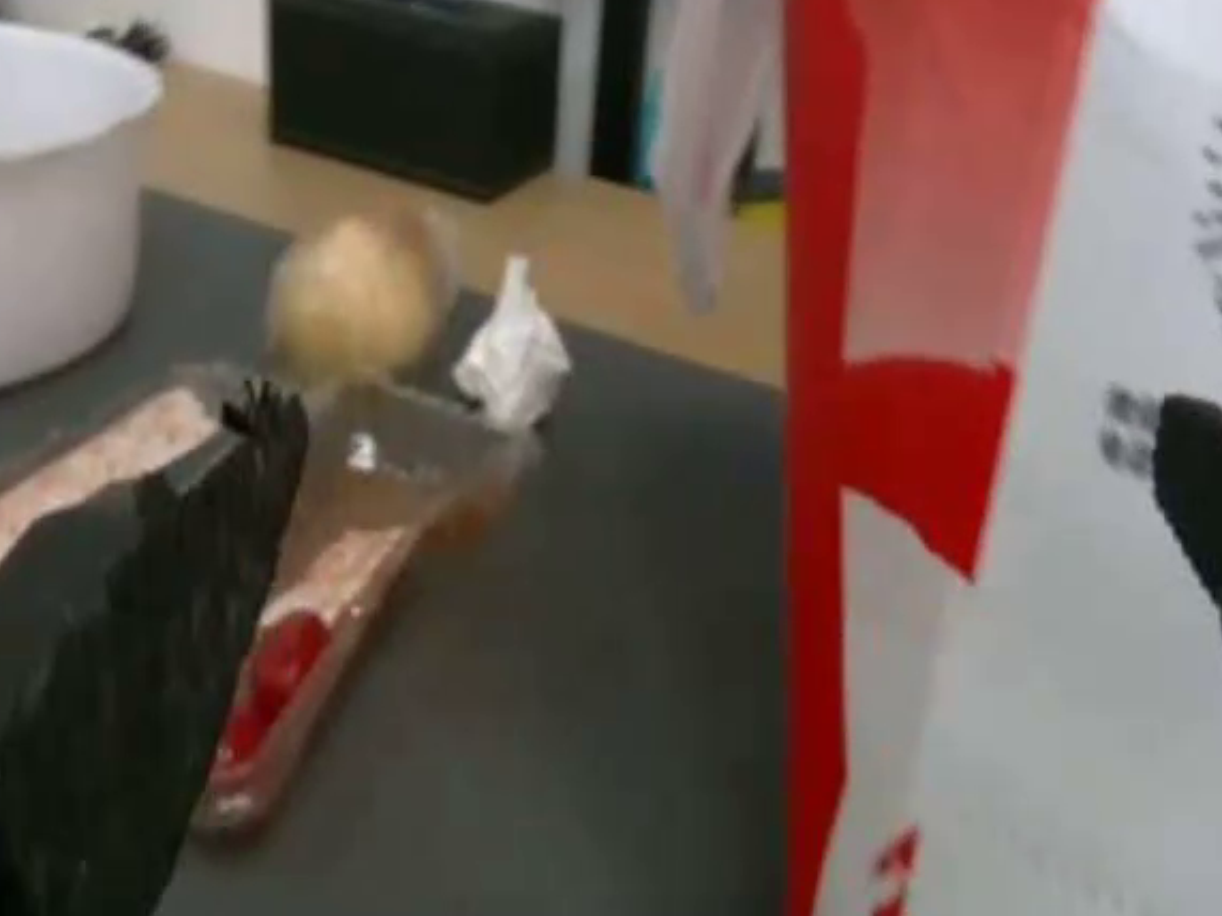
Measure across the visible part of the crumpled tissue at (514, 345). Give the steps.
Real span ≈ 5.1 cm
Endpoints: (480, 328), (568, 372)
Span in the image = sqrt((568 - 480)^2 + (372 - 328)^2) = 98 px
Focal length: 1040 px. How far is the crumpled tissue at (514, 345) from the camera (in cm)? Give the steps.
Distance = focal length * real span / span in the image = 1040 * 5.1 / 98 = 54.1 cm
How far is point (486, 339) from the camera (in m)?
0.527
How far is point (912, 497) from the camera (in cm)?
21.4
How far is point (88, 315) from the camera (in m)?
0.506
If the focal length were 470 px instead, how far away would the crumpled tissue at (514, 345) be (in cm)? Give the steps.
Distance = focal length * real span / span in the image = 470 * 5.1 / 98 = 24.5 cm
